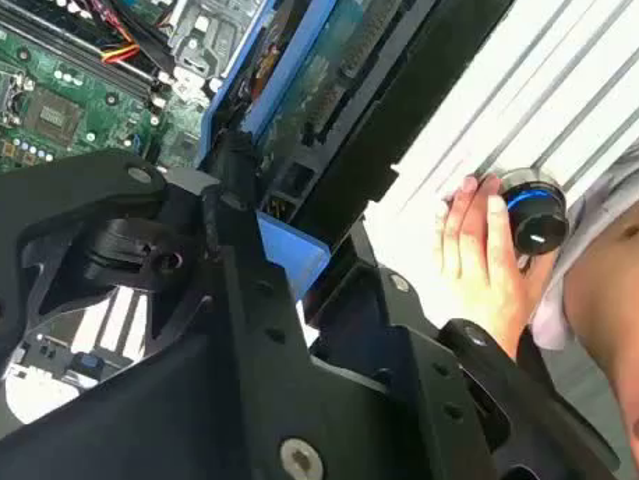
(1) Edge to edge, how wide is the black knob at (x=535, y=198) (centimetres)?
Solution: 4.8 cm.
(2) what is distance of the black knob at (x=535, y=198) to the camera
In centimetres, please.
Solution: 46.9 cm.
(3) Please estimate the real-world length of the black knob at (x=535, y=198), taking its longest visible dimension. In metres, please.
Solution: 0.072 m.
